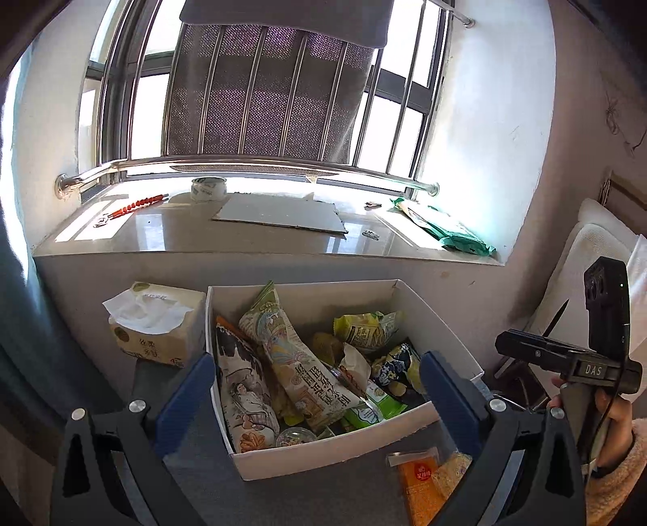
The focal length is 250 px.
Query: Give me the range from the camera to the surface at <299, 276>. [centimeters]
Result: About 42.0 centimeters
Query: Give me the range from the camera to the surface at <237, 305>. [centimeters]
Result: About 30.7 centimeters
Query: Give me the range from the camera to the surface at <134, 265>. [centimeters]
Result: About 32.3 centimeters
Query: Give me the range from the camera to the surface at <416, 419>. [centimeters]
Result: About 22.0 centimeters
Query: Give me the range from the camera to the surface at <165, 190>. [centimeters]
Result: About 58.7 centimeters
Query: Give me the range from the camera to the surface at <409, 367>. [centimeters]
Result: About 31.6 centimeters
